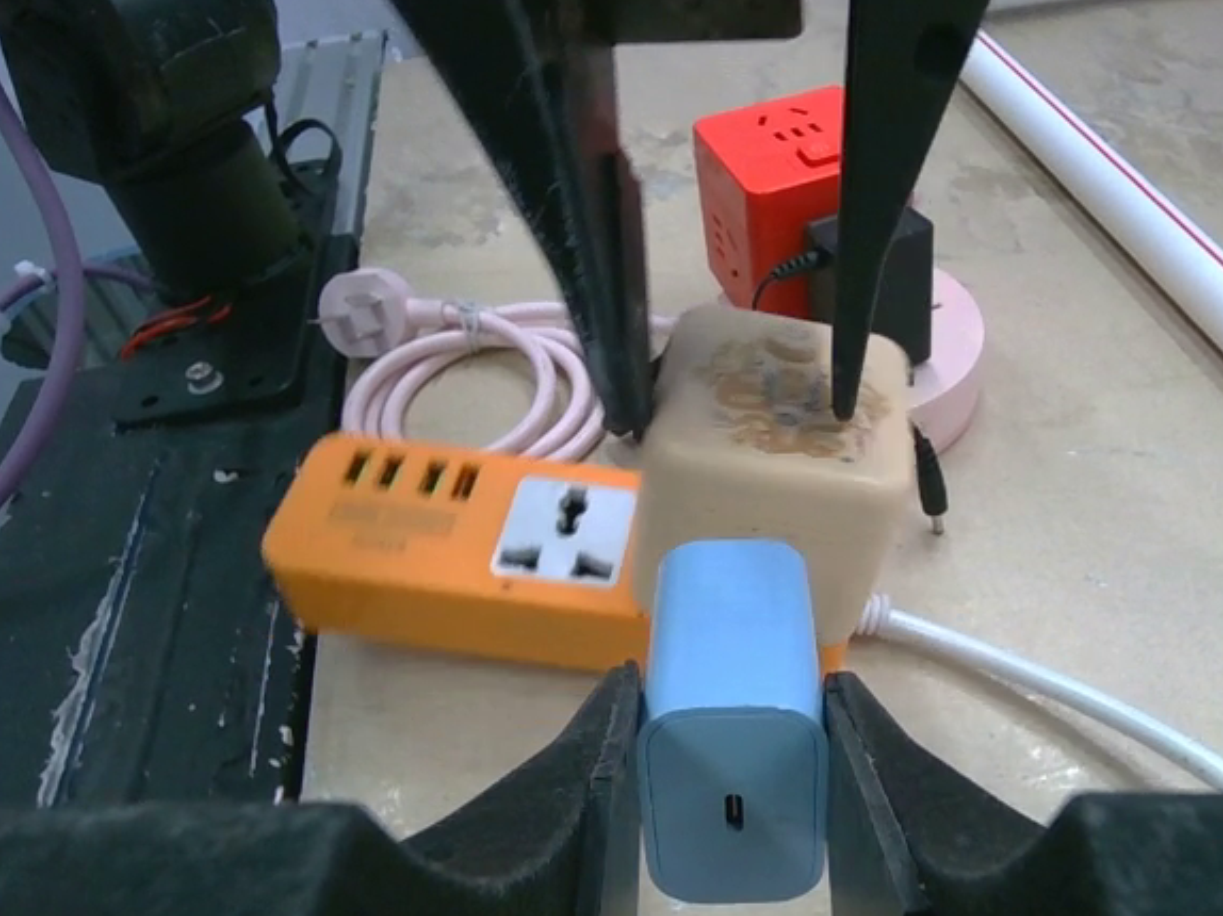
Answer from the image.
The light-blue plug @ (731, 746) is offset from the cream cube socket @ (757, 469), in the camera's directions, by 0.004m to the left, 0.040m down and 0.064m back.
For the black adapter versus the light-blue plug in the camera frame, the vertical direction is up.
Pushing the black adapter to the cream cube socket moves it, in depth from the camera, closer
